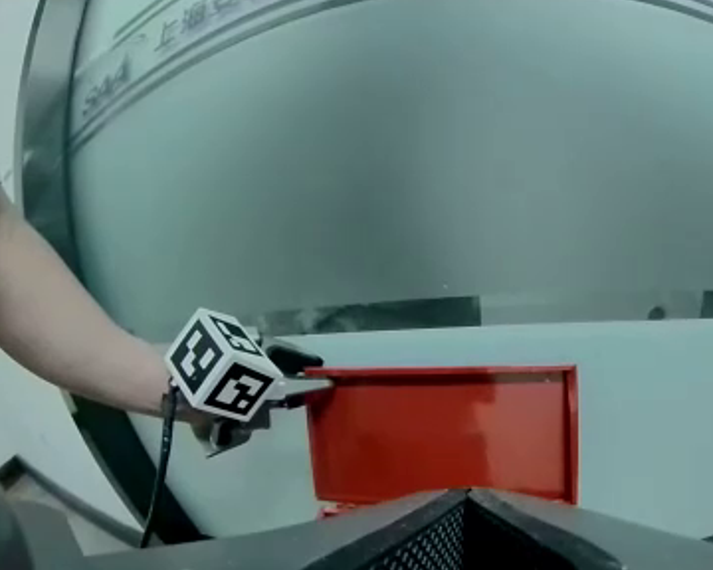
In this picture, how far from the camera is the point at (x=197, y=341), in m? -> about 0.263 meters
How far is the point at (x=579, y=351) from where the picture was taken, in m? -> about 0.312 meters
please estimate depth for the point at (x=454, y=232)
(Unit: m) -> about 0.356 meters
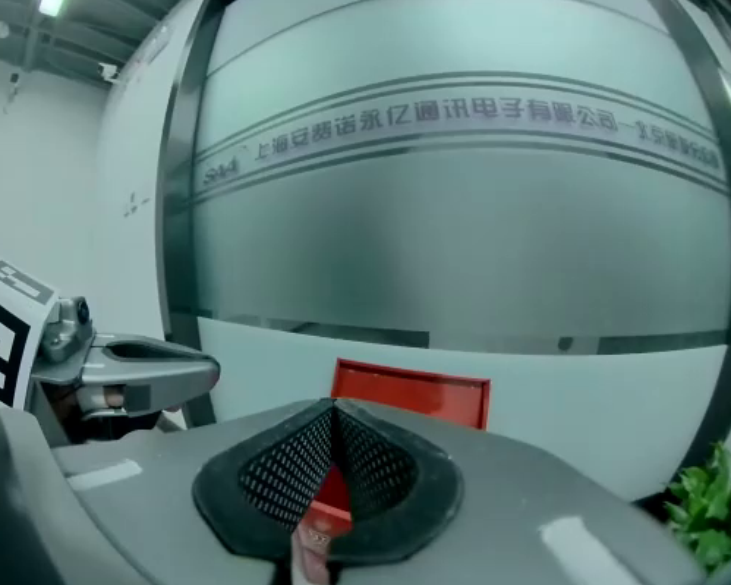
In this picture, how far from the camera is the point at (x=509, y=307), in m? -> about 0.454 meters
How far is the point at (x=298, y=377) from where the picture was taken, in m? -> about 0.607 meters
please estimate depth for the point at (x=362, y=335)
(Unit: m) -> about 0.545 meters
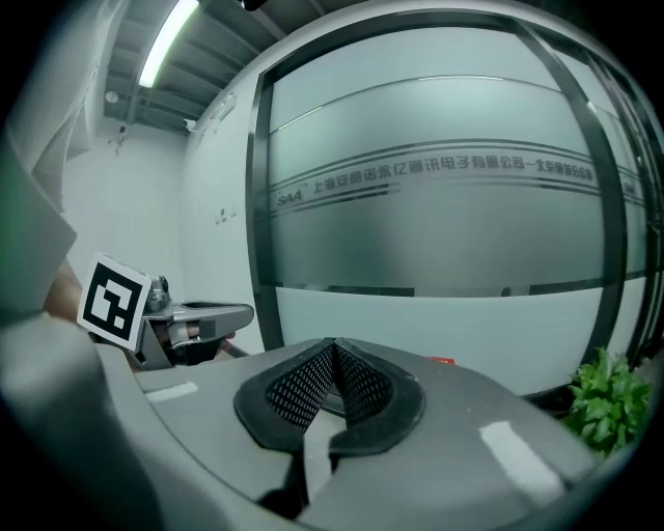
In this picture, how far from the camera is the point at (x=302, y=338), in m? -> about 0.889 meters
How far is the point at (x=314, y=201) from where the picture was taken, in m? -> about 0.766 meters
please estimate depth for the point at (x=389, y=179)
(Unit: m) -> about 0.607 meters
